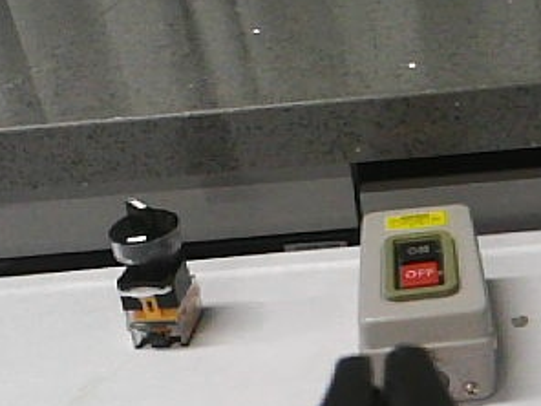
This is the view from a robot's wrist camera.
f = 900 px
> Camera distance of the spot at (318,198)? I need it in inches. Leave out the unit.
21.2
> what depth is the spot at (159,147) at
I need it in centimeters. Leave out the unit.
52.1
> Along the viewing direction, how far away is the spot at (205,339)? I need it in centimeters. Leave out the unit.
47.8
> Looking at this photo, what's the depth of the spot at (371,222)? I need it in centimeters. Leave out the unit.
45.8
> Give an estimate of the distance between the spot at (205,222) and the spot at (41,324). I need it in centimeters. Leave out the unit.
10.8
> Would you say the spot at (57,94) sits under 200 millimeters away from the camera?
No
